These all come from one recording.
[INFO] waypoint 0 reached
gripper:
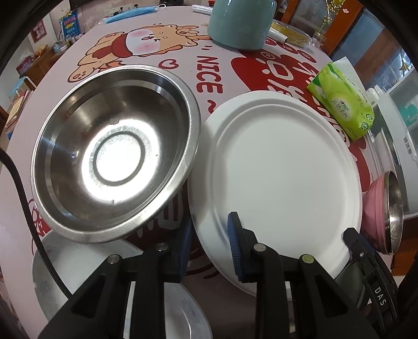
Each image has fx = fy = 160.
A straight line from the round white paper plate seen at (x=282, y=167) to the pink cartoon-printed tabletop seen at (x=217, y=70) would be 0.158 meters long.
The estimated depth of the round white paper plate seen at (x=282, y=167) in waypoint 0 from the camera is 0.153 meters.
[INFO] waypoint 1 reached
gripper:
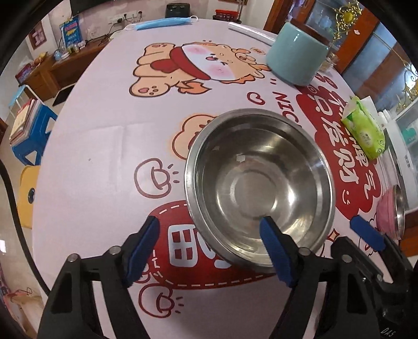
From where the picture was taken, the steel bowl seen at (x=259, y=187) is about 0.174 meters away.
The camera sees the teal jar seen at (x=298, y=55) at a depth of 0.196 meters.
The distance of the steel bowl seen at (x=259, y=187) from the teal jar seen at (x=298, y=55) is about 0.262 meters.
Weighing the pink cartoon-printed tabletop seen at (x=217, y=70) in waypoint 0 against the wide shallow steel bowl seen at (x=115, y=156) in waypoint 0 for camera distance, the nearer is the wide shallow steel bowl.
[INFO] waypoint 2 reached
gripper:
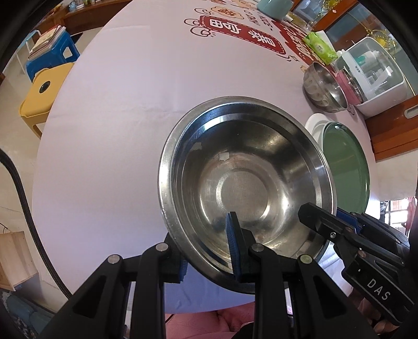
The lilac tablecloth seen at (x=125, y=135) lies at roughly 0.141 meters from the camera.
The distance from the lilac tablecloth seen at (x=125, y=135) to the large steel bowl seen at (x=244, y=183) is 0.126 meters.
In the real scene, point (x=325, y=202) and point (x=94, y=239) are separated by 0.221 meters, point to point.
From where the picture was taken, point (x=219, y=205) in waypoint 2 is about 0.141 meters away.
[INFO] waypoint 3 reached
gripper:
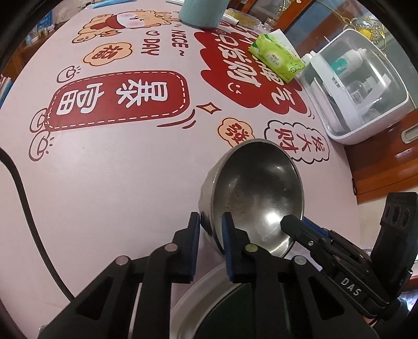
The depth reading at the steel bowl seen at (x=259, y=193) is 0.155 meters.
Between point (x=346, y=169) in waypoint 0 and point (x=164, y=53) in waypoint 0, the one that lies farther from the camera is point (x=164, y=53) in waypoint 0.
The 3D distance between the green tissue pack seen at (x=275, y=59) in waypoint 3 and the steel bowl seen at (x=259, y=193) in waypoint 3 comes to 0.332 meters.
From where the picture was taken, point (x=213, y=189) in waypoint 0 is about 0.130 meters away.
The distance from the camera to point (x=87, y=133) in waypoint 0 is 0.126 meters.
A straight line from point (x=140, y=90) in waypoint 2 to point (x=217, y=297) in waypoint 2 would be 0.245 meters long.
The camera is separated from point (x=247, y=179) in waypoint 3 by 0.149 meters.
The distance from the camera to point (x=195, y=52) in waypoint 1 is 0.259 meters.
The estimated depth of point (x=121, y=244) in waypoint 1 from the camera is 0.135 meters.
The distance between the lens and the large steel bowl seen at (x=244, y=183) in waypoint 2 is 0.153 meters.
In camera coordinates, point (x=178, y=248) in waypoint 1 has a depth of 0.144 meters.
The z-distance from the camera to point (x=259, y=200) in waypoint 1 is 0.170 meters.
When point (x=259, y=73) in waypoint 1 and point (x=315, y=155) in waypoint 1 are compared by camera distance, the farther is point (x=259, y=73) in waypoint 1.
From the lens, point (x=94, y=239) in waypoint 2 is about 0.115 meters away.
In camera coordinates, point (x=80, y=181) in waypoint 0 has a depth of 0.118 meters.
